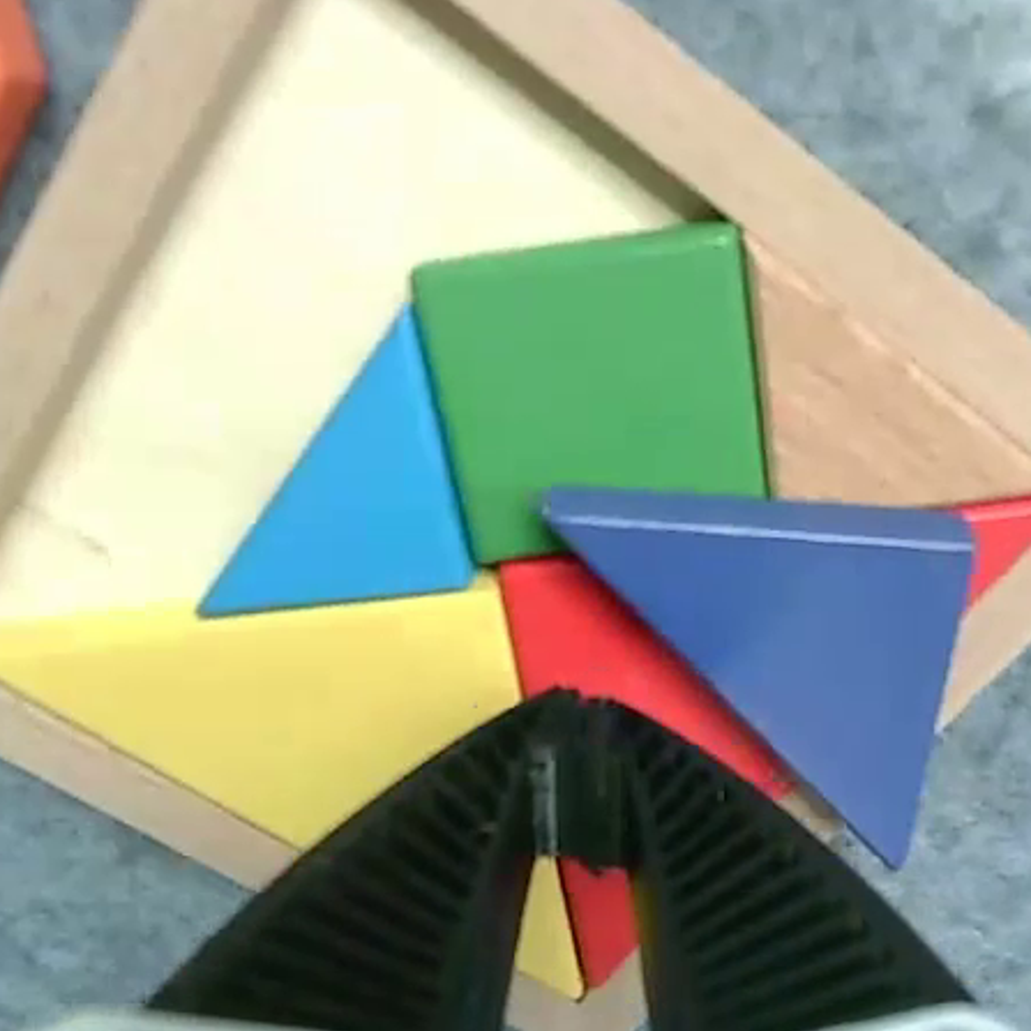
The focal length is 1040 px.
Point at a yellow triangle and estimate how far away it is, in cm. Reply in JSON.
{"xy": [289, 718], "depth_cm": 13.2}
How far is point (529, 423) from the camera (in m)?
0.12
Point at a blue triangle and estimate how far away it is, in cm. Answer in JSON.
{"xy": [817, 614], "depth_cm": 11.7}
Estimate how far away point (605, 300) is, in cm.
11.0
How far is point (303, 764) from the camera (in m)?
0.13
